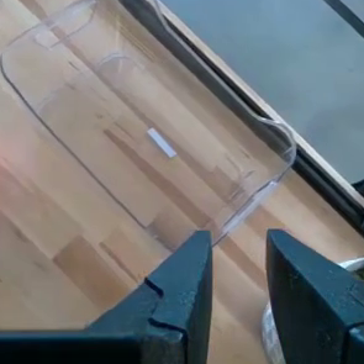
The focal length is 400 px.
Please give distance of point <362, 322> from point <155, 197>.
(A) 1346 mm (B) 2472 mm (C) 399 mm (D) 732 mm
C
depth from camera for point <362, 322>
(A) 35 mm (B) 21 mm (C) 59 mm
C
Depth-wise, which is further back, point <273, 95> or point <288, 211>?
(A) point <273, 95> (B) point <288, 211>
A
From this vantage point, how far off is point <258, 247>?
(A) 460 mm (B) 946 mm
A
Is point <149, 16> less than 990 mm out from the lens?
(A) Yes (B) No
A
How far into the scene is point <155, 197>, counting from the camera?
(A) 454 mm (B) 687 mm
A
